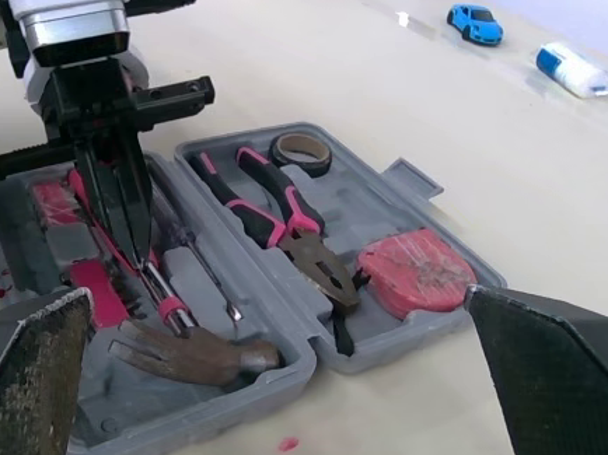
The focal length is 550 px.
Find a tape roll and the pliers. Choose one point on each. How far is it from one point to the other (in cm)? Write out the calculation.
Tape roll: pixel (303, 151), depth ≈ 37.2 cm
Pliers: pixel (297, 237), depth ≈ 31.4 cm
Offset in the image plane ≈ 6.3 cm
Depth offset = 37.2 - 31.4 = 5.8 cm
Total distance = √(offset in the image plane² + depth offset²) = √(6.3² + 5.8²) = 8.6 cm
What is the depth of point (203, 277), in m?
0.278
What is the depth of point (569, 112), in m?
0.494
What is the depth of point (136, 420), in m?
0.220
